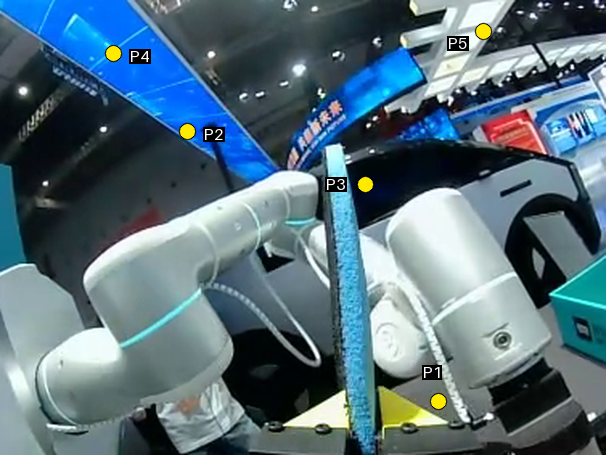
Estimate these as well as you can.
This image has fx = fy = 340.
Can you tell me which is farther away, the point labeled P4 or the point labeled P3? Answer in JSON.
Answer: {"result": "point labeled P4"}
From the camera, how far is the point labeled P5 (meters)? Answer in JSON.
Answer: {"result_m": 5.69}
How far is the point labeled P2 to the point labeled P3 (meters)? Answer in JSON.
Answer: {"result_m": 5.04}
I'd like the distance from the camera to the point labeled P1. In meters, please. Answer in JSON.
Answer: {"result_m": 0.70}
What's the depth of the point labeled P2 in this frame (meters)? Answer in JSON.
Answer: {"result_m": 6.58}
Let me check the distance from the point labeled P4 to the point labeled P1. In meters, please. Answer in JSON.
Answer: {"result_m": 6.32}
